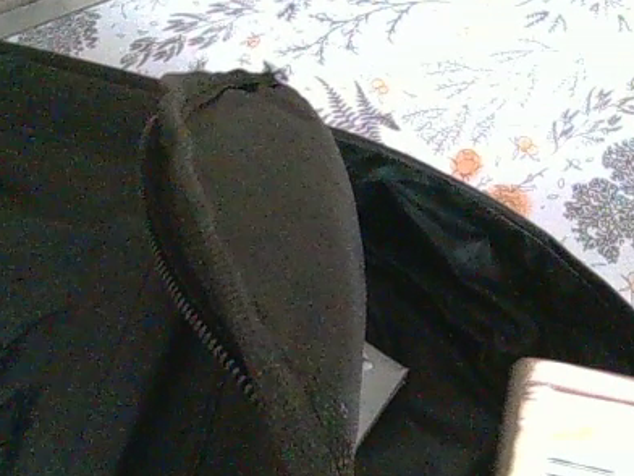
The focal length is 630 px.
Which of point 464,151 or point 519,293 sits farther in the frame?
point 464,151

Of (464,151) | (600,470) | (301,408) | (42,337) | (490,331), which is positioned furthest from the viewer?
(464,151)

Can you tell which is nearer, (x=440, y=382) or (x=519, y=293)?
(x=519, y=293)

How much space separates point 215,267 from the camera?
0.289ft

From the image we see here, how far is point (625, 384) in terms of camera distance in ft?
0.59

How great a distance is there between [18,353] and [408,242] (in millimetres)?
202

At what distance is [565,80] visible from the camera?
1.510 feet

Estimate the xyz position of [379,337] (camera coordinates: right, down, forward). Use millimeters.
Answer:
(35, 56, 349)

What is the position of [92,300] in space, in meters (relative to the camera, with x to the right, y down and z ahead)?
(-0.111, 0.031, 0.308)

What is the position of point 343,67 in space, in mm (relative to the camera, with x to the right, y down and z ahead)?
(19, -120, 455)

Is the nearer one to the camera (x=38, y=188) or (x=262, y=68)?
(x=38, y=188)

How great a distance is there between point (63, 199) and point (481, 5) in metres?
0.33

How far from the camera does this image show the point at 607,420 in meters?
0.18

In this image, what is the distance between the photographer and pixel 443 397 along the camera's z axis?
339mm

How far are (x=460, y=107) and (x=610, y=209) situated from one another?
0.12 m

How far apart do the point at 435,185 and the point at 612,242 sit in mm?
178

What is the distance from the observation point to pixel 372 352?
1.131ft

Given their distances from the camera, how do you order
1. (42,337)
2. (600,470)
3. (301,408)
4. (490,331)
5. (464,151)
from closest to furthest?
(301,408) → (600,470) → (42,337) → (490,331) → (464,151)

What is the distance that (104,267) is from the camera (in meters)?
0.31

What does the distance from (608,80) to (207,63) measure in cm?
28.7

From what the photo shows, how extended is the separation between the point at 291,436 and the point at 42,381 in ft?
0.85

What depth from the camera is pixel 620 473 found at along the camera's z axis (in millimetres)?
176

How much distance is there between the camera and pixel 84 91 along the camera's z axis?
33.4cm
